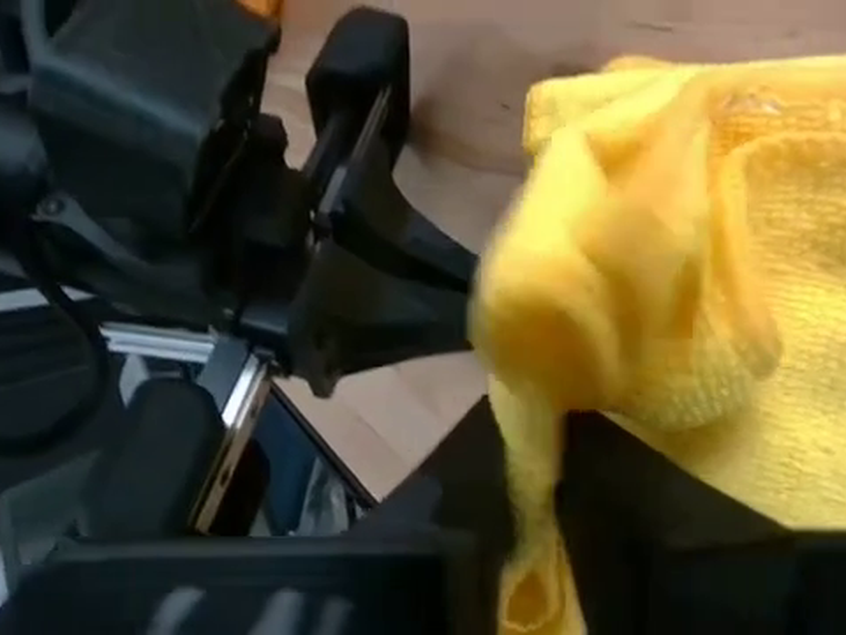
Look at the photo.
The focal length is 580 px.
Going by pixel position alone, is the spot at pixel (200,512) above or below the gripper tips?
Below.
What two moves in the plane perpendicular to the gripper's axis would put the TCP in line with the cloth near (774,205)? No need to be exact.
Right by 4cm, then up by 4cm.
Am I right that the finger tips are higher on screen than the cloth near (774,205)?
No.
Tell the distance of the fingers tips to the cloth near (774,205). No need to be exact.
6cm.
